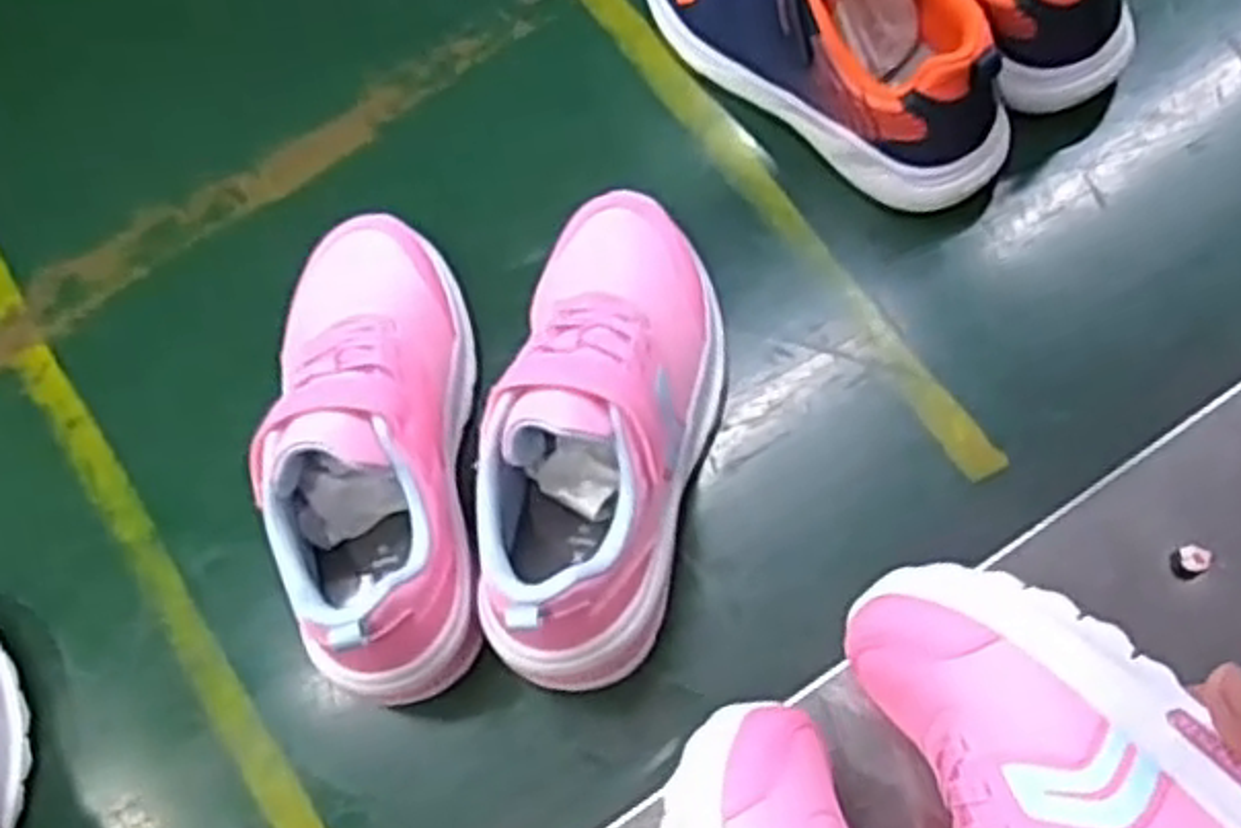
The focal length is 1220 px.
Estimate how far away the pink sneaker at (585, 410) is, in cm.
53.2
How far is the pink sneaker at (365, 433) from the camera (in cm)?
53.9
